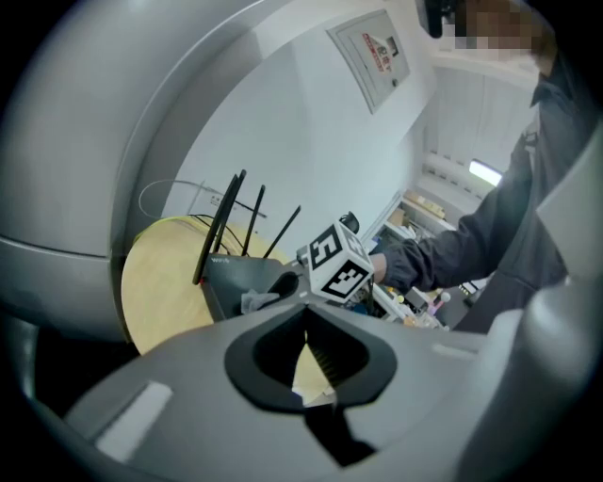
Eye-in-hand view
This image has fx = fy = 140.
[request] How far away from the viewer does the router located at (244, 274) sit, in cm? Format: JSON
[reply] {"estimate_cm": 29.0}
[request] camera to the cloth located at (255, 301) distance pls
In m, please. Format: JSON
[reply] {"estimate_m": 0.215}
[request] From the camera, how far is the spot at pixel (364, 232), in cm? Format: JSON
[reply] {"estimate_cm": 189.0}
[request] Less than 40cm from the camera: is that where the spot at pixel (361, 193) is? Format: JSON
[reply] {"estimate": false}
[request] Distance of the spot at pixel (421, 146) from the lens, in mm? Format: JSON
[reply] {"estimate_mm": 1566}
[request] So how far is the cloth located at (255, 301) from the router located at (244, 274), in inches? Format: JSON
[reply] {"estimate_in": 3.7}
